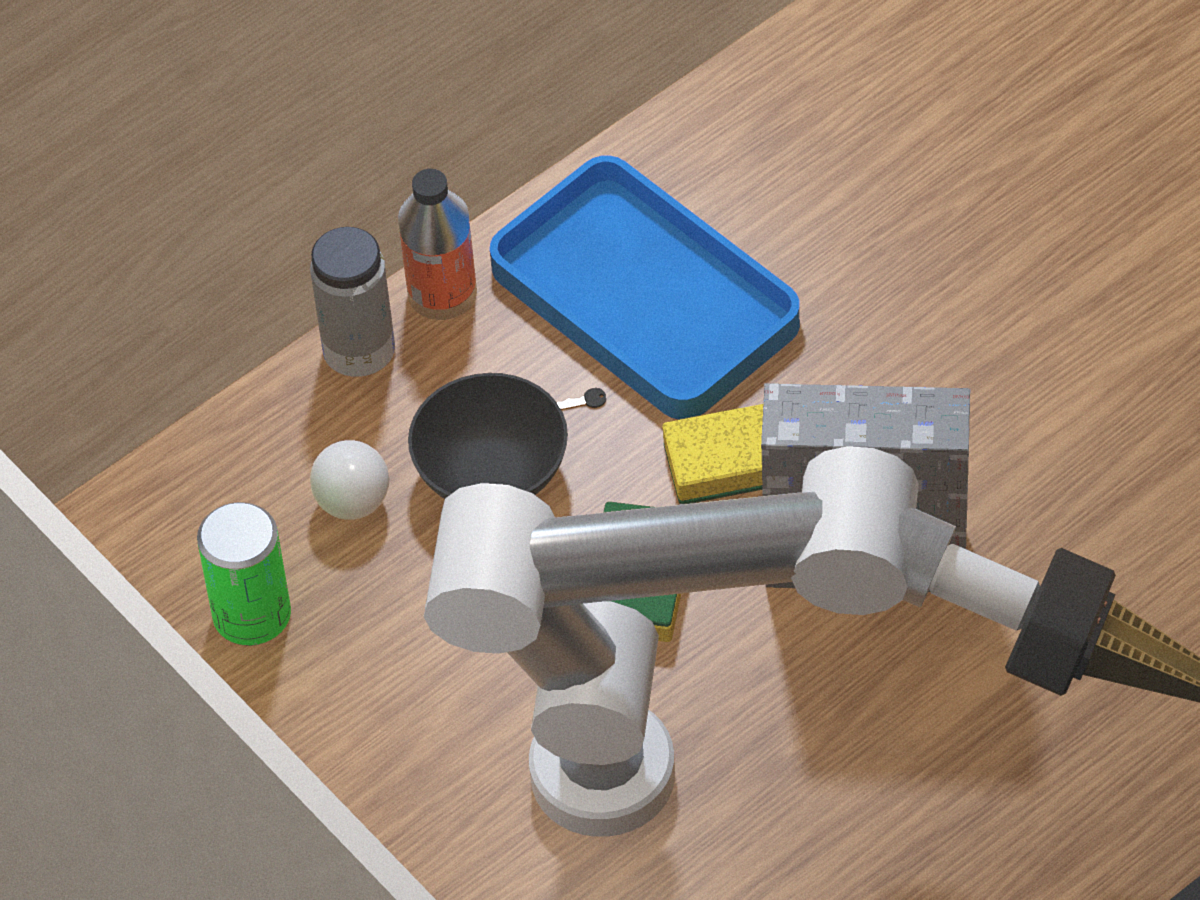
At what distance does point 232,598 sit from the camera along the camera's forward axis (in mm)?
3995

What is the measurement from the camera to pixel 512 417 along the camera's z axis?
4161 mm

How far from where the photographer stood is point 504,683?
402.2cm

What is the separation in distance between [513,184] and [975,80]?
1.23m

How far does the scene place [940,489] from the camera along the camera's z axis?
3.94 metres

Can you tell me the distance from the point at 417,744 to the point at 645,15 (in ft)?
6.06

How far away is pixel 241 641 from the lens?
13.276ft

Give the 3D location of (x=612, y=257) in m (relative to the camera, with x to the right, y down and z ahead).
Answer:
(0.011, -0.169, 4.274)

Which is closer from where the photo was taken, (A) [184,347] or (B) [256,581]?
(B) [256,581]

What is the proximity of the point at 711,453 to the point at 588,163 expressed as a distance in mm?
336

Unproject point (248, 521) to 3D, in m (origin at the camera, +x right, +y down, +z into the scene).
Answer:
(-0.287, 0.058, 3.980)

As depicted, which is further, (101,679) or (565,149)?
(565,149)

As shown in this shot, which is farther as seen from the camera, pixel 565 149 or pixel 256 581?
pixel 565 149

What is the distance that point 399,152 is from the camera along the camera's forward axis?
556.5cm

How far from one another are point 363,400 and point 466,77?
148.0cm

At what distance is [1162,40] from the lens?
172.99 inches

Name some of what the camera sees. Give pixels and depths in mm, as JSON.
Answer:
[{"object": "sponge", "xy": [715, 454], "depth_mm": 4110}, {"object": "ball", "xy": [349, 479], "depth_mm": 4076}]

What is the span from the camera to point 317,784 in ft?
11.01
